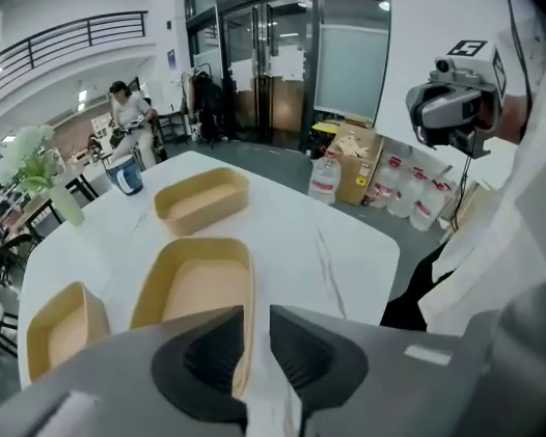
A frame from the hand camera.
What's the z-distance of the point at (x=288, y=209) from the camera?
~11.4 inches
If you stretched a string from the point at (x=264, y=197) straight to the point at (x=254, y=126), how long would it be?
~115.7 inches
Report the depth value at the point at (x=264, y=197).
~12.3 inches
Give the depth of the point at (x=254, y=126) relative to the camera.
~106.3 inches
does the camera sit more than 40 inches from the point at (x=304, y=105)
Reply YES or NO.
YES
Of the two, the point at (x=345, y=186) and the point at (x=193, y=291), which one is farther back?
the point at (x=345, y=186)
